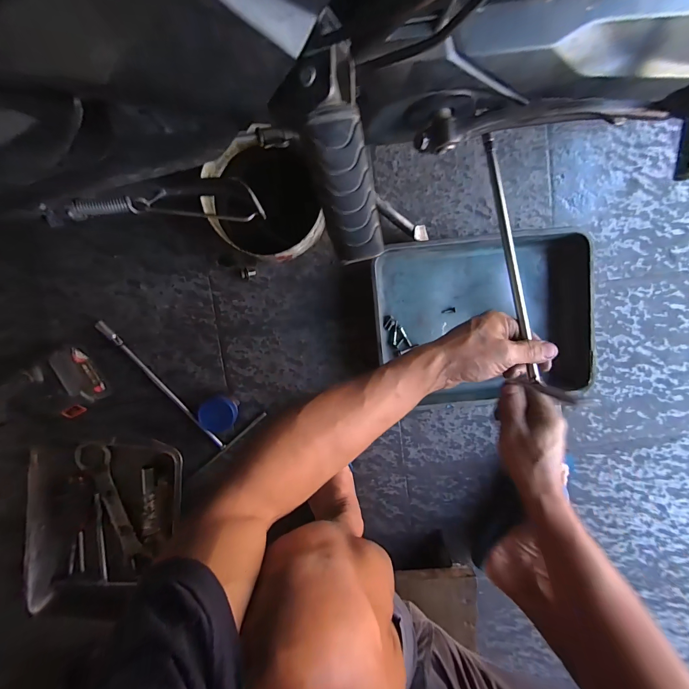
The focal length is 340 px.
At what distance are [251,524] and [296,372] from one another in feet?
1.108

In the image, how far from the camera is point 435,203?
0.569m

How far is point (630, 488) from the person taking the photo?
24.82 inches

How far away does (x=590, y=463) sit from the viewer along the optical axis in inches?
24.55

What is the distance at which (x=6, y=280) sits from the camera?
56.7 cm

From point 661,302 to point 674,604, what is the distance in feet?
1.943

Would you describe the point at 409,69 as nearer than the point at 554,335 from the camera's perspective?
Yes

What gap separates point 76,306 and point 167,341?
17.8cm

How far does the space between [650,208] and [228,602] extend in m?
0.801

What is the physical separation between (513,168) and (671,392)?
497 millimetres

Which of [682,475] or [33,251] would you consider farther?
[682,475]

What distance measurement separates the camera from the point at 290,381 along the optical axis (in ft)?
1.949

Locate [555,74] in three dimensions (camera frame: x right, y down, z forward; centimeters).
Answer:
(15.4, -19.8, 24.6)

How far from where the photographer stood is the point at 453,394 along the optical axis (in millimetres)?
565

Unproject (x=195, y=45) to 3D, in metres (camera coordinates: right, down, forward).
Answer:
(-0.063, -0.126, 0.142)

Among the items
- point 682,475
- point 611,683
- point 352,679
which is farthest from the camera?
point 682,475

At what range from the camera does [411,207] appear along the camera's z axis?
1.859 feet

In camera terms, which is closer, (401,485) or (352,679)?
(352,679)

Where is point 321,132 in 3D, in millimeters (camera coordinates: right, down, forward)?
(-13, -113, 179)

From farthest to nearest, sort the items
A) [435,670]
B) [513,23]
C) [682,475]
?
[682,475] > [435,670] > [513,23]

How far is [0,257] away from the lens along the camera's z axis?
20.97 inches

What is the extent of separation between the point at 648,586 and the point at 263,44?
3.311ft

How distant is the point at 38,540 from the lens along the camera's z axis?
1.909ft
